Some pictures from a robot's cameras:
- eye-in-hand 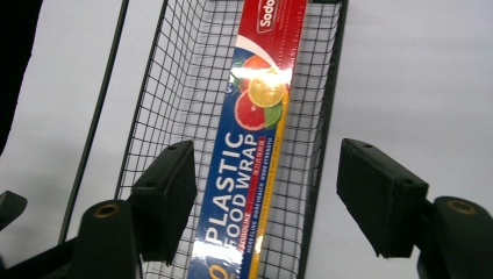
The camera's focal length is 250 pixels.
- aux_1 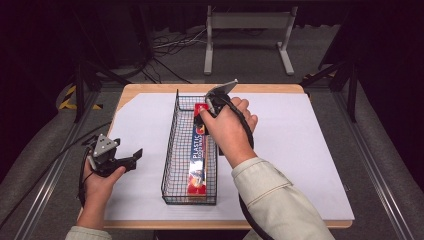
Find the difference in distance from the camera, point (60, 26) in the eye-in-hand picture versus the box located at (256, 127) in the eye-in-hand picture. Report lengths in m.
It's 0.145 m deeper.
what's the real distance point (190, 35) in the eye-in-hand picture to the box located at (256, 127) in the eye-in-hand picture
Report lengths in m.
I'd say 0.162 m.
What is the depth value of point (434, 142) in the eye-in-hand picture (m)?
Close to 0.217 m.
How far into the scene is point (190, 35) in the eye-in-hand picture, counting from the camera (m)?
I'd say 0.288 m.
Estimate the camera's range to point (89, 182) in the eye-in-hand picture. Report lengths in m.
Maybe 0.291 m.
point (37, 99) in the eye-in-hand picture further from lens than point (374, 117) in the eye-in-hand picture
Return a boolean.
true
